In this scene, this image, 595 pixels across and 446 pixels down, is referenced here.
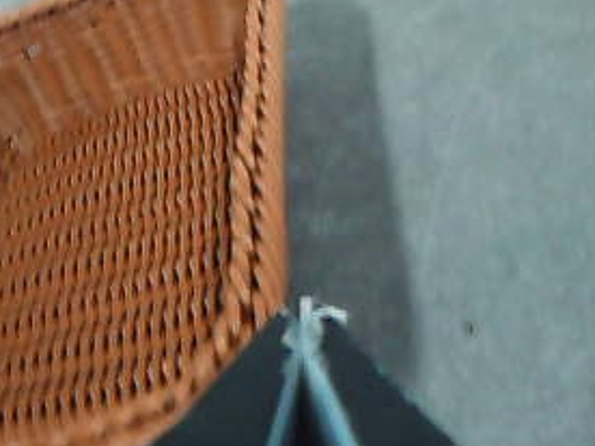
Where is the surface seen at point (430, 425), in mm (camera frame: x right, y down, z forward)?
(13, 20, 99)

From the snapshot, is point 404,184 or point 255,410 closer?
point 255,410

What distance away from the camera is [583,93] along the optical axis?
0.352 meters

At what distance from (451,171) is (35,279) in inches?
6.52

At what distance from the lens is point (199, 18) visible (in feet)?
1.427

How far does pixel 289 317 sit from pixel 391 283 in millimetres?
192

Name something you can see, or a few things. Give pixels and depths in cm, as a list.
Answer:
- basket [18, 281]: 38.6 cm

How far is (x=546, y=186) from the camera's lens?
32.2 centimetres

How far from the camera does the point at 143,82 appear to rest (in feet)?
1.479

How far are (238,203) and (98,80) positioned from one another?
0.195 metres

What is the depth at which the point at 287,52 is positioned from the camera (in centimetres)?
45.7

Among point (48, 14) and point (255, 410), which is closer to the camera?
point (255, 410)

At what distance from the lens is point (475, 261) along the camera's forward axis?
0.308 m

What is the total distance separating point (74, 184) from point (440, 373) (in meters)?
0.209

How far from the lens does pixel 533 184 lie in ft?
1.069

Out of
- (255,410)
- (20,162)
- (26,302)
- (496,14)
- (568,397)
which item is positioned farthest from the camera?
(20,162)

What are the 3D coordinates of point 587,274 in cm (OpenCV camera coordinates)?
(8.5, 1.5, 28.8)

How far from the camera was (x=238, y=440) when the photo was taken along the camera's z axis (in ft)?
0.308
